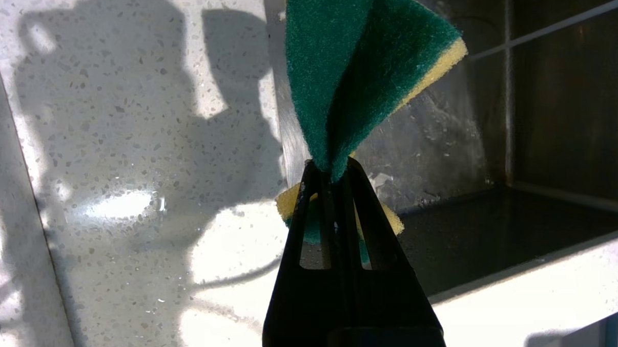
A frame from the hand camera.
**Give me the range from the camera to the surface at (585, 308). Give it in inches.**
approximately 15.5 in

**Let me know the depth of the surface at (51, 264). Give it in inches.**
approximately 7.6 in

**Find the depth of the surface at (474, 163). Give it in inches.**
approximately 21.9 in

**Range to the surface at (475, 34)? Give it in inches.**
approximately 21.5 in

